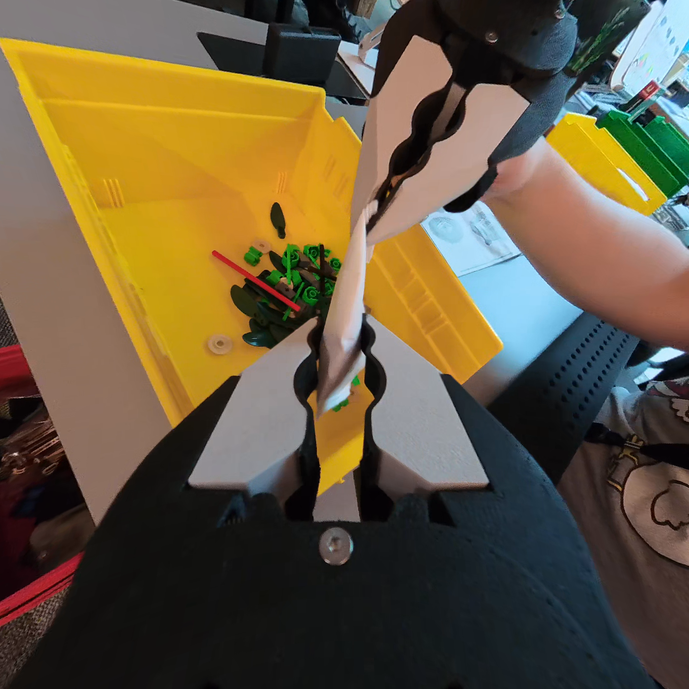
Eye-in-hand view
In terms of distance to the camera, between the surface at (666, 150) and the surface at (523, 38) the larger belongs to the surface at (666, 150).
Going straight from the surface at (234, 4) to the surface at (457, 642) covers 114 inches.
Checking the surface at (330, 539) against the surface at (617, 236), the one with less depth is the surface at (330, 539).
Looking at the surface at (650, 94) and the surface at (457, 642), the one further back is the surface at (650, 94).
The surface at (650, 94) lies at a distance from the surface at (617, 236) of about 54 inches.
